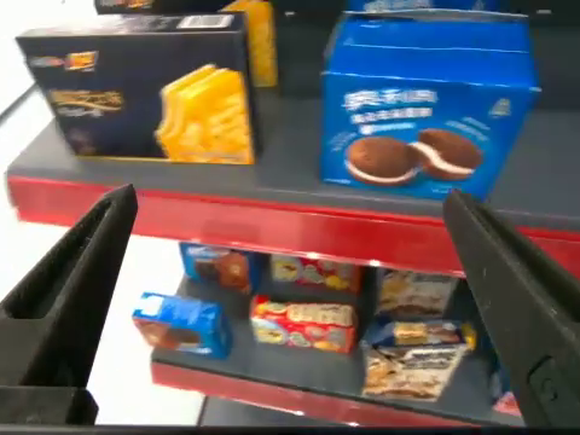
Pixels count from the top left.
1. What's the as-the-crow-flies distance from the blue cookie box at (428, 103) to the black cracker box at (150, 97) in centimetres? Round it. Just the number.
18
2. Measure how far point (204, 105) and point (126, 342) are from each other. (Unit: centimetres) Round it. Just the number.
112
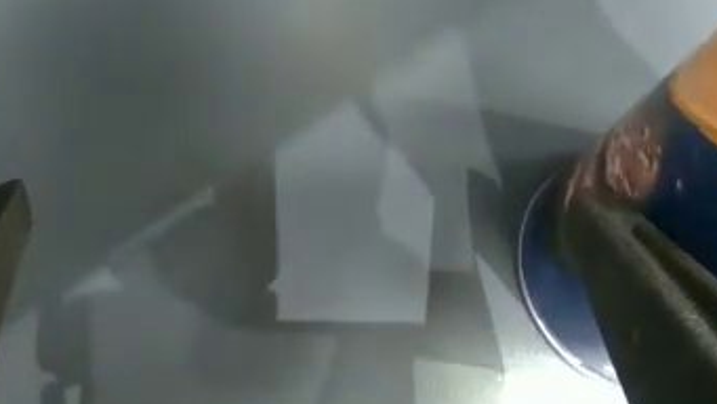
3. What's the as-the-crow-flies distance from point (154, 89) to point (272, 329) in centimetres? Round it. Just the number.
8
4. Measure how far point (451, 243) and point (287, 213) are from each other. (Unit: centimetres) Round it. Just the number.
4
